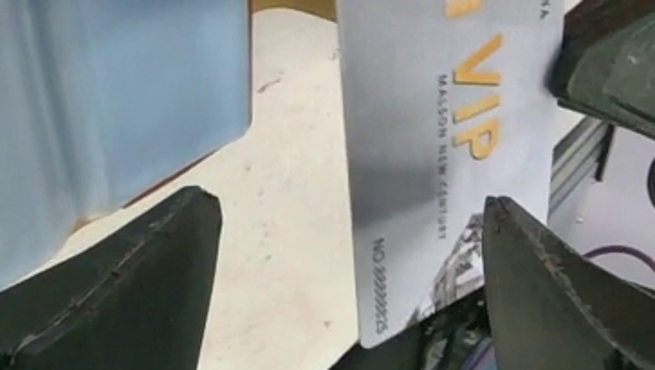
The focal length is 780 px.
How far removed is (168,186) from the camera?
25.6 cm

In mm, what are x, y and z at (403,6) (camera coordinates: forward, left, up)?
(131, -13, 31)

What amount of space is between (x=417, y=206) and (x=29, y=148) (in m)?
0.099

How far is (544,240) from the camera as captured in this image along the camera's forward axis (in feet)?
0.368

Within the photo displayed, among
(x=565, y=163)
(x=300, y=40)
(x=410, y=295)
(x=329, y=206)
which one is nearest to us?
(x=410, y=295)

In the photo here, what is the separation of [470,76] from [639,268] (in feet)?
2.557

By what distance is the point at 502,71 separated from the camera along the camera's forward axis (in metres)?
0.151

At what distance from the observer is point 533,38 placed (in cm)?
15.2

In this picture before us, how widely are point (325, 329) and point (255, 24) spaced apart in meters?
0.199

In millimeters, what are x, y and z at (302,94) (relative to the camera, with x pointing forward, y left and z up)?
(304, 9, 36)

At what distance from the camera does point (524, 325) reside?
0.106 m

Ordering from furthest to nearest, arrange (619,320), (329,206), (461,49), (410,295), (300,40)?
1. (329,206)
2. (300,40)
3. (410,295)
4. (461,49)
5. (619,320)

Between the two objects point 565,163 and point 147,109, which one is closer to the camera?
point 147,109

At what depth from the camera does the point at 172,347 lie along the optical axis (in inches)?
4.81

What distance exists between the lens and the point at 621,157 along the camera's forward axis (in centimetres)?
82.3

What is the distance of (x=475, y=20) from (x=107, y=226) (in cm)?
14.2

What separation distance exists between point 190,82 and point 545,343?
15.9 centimetres

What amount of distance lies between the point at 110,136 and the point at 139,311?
0.118 metres

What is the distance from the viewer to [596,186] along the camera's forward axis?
853 millimetres

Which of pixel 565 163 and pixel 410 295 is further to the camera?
pixel 565 163

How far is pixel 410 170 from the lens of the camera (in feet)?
0.493

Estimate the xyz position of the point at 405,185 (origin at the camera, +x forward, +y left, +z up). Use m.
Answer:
(0.151, -0.015, 0.000)

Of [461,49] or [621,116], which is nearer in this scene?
[461,49]
